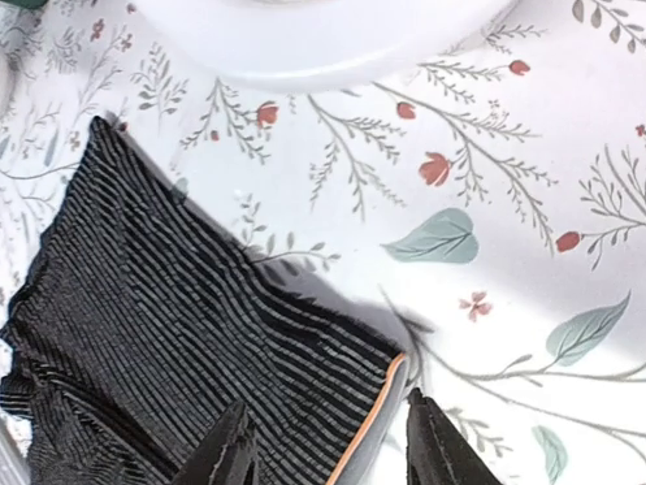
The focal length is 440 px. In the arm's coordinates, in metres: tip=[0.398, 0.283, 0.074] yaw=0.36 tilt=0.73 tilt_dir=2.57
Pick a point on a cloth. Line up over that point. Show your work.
Cloth: pixel (144, 325)
Spot straight below the gripper: (400, 368)
Error right in the image ~ -0.140 m
Error up in the image ~ 0.000 m
Image right, in the arm's axes = (cos(yaw), sin(yaw)) = (cos(0.36), sin(0.36)) = (0.936, 0.352)
Image up, in the arm's axes = (-sin(yaw), cos(yaw)) = (-0.352, 0.936)
Move = error right * image right + error up * image up = -0.140 * (0.936, 0.352) + 0.000 * (-0.352, 0.936) = (-0.131, -0.049) m
Target = tip + move = (0.398, 0.283) + (-0.131, -0.049) = (0.267, 0.234) m
Distance to move = sqrt((-0.131)**2 + (-0.049)**2) = 0.140 m
Lined up to begin with (within 0.02 m)? 0.140 >= 0.02, so no
